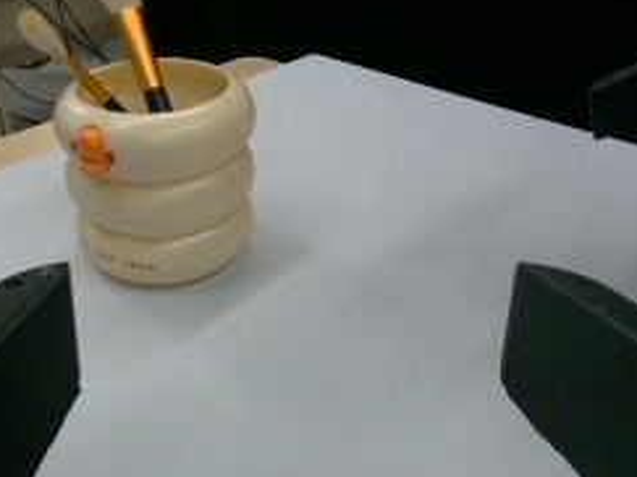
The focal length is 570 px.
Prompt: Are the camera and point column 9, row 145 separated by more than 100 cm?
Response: No.

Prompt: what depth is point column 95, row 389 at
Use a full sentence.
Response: The camera's distance to point column 95, row 389 comes out to 24.3 cm.

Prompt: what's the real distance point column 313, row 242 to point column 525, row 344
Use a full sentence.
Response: distance from point column 313, row 242 to point column 525, row 344 is roughly 25.5 cm

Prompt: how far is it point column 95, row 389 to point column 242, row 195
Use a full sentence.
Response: From point column 95, row 389 to point column 242, row 195 it is 12.3 cm.

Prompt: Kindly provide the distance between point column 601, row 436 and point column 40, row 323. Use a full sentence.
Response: distance from point column 601, row 436 to point column 40, row 323 is roughly 8.1 cm

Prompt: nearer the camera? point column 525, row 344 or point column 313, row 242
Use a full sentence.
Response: Of the two, point column 525, row 344 and point column 313, row 242, the one nearest the camera is point column 525, row 344.

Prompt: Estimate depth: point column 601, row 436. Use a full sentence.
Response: The distance from the camera to point column 601, row 436 is 8.2 cm.

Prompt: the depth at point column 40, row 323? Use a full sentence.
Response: The image puts point column 40, row 323 at a depth of 7.9 cm.

